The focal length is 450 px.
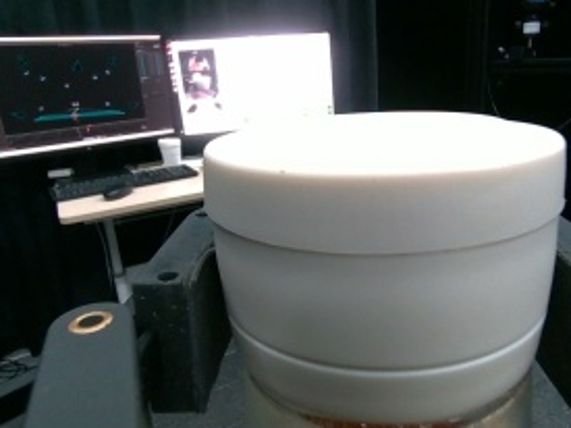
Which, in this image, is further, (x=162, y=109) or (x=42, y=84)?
(x=162, y=109)

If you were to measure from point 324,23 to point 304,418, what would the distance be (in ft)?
6.62

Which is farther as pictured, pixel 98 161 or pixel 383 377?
pixel 98 161

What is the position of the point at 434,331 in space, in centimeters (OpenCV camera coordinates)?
(2.0, 1.6, 5.8)

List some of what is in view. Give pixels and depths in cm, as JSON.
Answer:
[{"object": "jar", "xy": [383, 260], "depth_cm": 5.5}]

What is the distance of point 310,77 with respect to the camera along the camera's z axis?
183.7cm

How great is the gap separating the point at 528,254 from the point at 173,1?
1835 millimetres

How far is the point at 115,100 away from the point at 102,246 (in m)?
0.56

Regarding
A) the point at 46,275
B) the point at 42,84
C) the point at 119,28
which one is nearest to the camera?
the point at 42,84

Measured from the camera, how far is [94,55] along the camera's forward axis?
1.52 m

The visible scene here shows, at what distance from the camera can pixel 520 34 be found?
1.19 m

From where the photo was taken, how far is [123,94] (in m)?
1.59

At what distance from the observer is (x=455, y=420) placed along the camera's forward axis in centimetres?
6.4

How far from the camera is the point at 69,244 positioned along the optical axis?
1.76 m

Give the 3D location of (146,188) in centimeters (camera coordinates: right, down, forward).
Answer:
(-44.0, -8.3, 148.0)

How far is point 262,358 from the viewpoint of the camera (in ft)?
0.23

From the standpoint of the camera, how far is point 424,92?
4.848 ft

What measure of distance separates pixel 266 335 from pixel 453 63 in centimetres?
145.7
